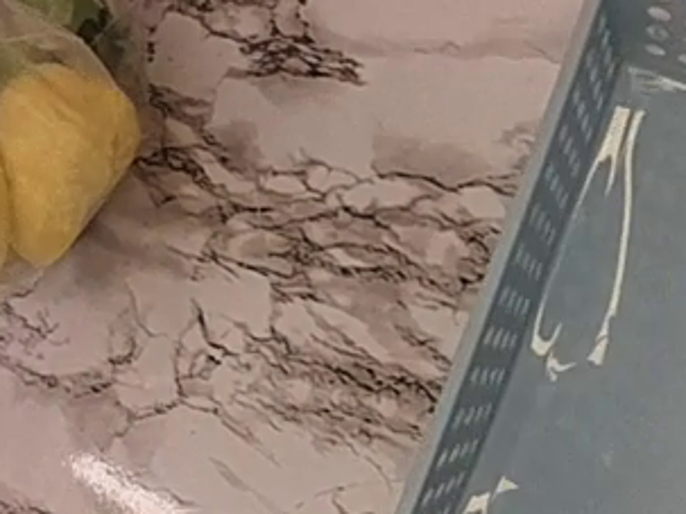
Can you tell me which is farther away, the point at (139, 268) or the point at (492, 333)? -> point at (139, 268)
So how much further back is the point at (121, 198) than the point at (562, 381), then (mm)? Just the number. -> 85
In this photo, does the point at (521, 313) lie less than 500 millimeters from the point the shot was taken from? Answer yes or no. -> yes
